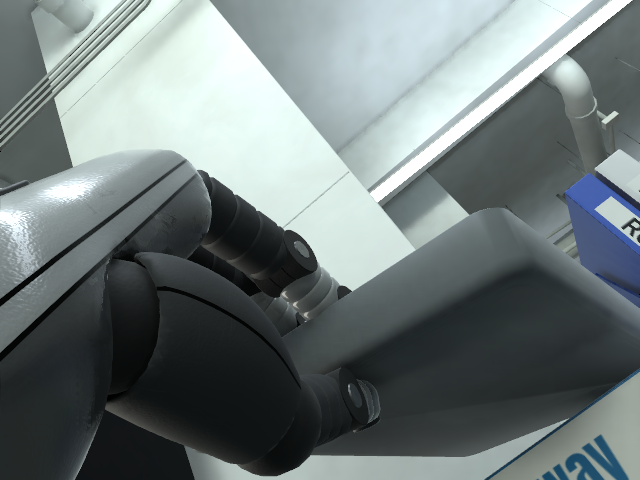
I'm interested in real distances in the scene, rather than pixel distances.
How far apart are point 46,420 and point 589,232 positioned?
59.6 cm

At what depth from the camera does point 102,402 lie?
7.4cm

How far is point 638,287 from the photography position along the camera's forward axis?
0.553 metres

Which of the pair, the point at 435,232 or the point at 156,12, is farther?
the point at 435,232

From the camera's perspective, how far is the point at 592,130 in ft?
15.062

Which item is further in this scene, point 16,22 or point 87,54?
point 16,22

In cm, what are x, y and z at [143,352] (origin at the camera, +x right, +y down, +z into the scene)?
(-2.8, 1.8, 8.2)

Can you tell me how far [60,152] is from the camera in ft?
10.707

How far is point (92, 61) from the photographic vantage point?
2.115 m

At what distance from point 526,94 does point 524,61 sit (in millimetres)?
1179

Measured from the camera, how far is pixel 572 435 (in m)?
0.165

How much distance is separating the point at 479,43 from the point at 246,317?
4496 millimetres

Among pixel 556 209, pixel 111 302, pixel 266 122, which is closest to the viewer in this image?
pixel 111 302

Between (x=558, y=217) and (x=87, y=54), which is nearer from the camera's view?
(x=87, y=54)

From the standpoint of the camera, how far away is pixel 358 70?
3886mm

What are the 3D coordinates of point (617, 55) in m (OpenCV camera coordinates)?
(2.975, -1.845, 5.223)

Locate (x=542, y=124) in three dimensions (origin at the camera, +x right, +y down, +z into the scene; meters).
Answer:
(2.317, -1.203, 5.440)

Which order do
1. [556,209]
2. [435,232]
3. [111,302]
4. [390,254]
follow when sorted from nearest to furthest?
[111,302], [390,254], [435,232], [556,209]

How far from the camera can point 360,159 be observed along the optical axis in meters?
4.221

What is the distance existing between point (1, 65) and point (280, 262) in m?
3.265

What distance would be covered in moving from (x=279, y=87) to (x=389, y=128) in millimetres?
2848

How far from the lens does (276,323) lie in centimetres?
17.8

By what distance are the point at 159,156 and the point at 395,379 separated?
0.341 feet
